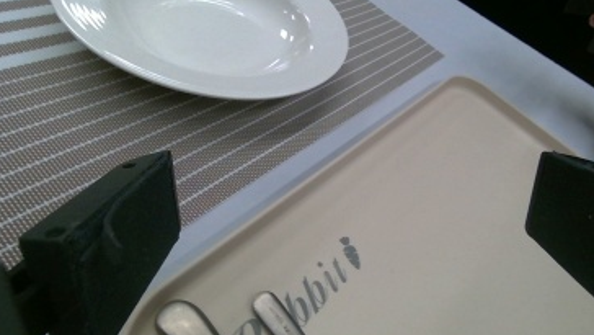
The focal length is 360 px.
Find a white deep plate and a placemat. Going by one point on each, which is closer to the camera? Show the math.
White deep plate: at (224, 30), depth ~ 29.9 cm
Placemat: at (69, 116), depth ~ 20.9 cm
Compare the depths: 20.9 < 29.9
Closer: placemat
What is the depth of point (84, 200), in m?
0.066
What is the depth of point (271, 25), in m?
0.320
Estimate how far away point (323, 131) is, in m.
0.270
